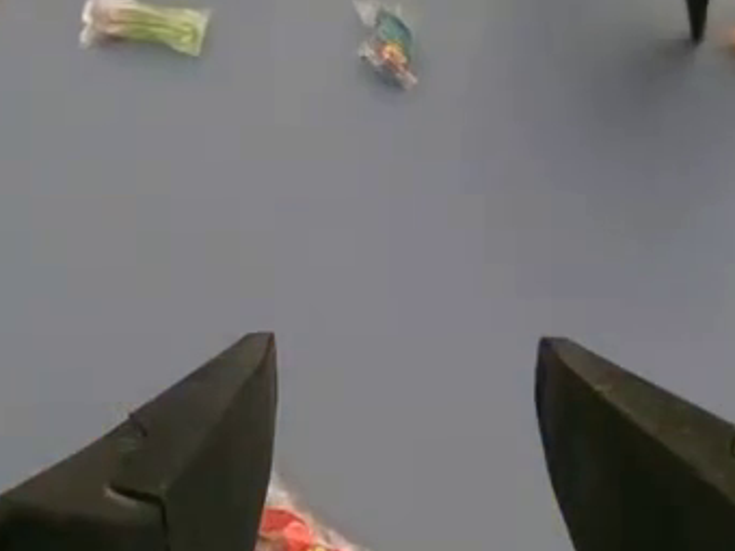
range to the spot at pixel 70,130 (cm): 33
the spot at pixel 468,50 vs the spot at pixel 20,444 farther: spot at pixel 468,50
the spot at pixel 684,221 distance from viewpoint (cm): 33
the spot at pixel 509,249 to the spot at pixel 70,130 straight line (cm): 22
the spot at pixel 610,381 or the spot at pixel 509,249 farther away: spot at pixel 509,249
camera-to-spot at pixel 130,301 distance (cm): 28
